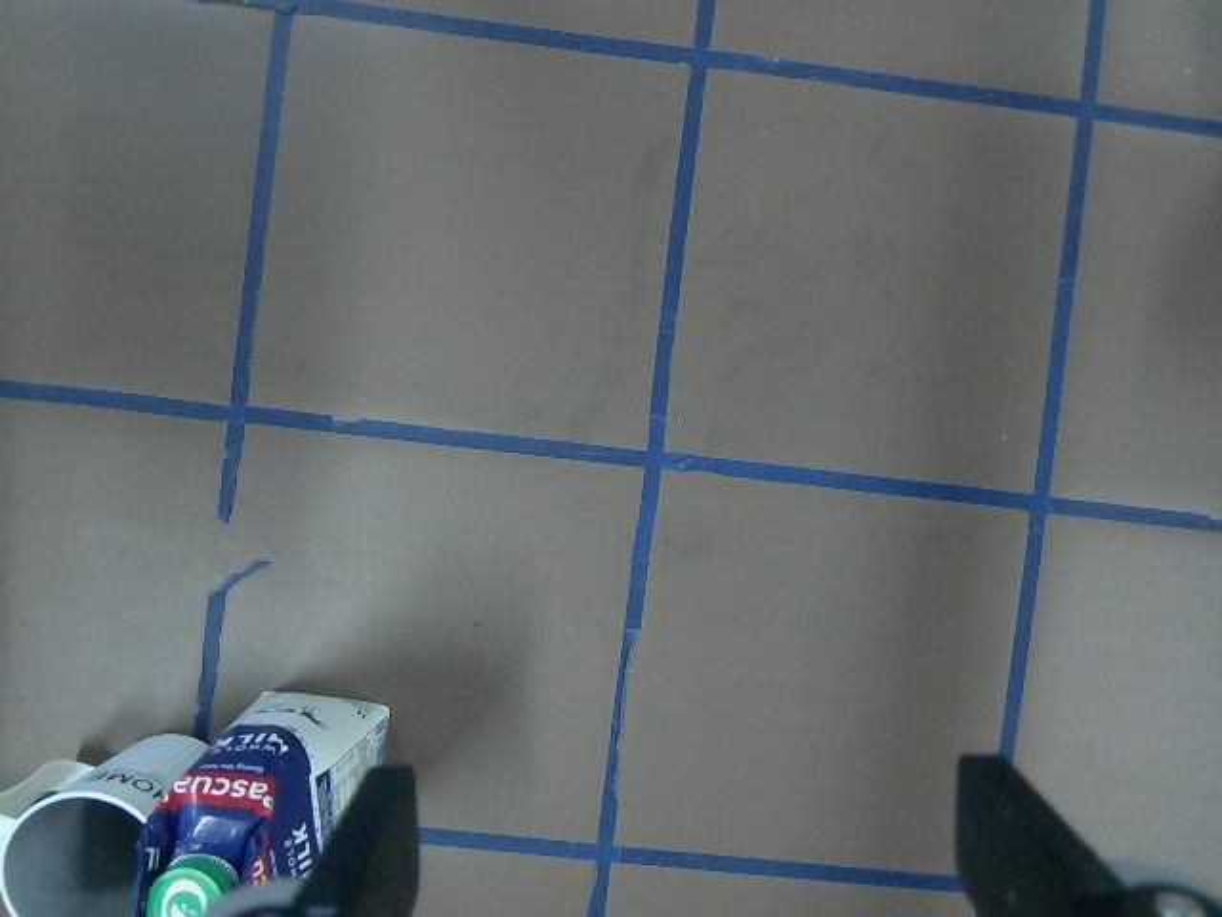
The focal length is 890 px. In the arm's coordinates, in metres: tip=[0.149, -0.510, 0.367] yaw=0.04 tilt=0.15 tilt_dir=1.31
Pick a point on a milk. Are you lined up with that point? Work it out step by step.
Milk: pixel (239, 812)
Spot straight below the gripper: (610, 575)
Offset right in the picture ≈ -0.157 m
Offset up in the picture ≈ -0.077 m
Picture right, in the arm's axes = (cos(yaw), sin(yaw)) = (cos(0.04), sin(0.04)) = (0.999, 0.040)
Picture up, in the arm's axes = (-sin(yaw), cos(yaw)) = (-0.040, 0.999)
Move = offset right · picture right + offset up · picture up = -0.157 · (0.999, 0.040) + (-0.077) · (-0.040, 0.999) = (-0.154, -0.083) m
Target = tip + move = (0.149, -0.510) + (-0.154, -0.083) = (-0.005, -0.593) m
Length of the move = √((-0.154)² + (-0.083)²) = 0.175 m
Lined up (within 0.02 m)? 0.175 ≥ 0.02, so no
